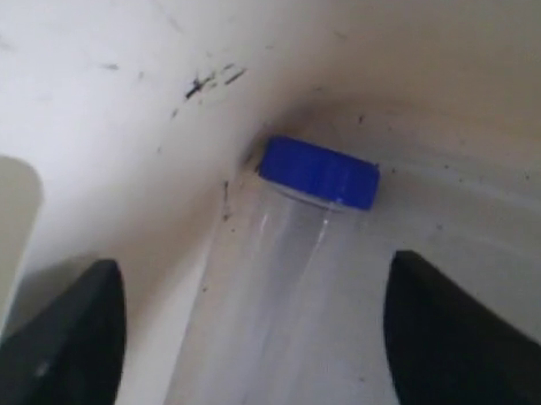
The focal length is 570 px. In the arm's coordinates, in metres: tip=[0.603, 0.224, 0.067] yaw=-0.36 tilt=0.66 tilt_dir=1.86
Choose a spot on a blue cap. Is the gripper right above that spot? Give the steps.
Blue cap: at (313, 169)
Going straight down, the gripper lands at: (326, 278)
Gap right in the picture ≈ 0.004 m
Gap up in the picture ≈ 0.030 m
Picture right, in the arm's axes = (cos(yaw), sin(yaw)) = (cos(-0.36), sin(-0.36)) = (0.936, -0.352)
Picture up, in the arm's axes = (-sin(yaw), cos(yaw)) = (0.352, 0.936)
Move = gap right × picture right + gap up × picture up = 0.004 × (0.936, -0.352) + 0.030 × (0.352, 0.936) = (0.014, 0.027) m
Target = tip + move = (0.603, 0.224) + (0.014, 0.027) = (0.617, 0.251) m
Distance to move = √(0.014² + 0.027²) = 0.030 m
Lined up (within 0.02 m)? 0.030 ≥ 0.02, so no
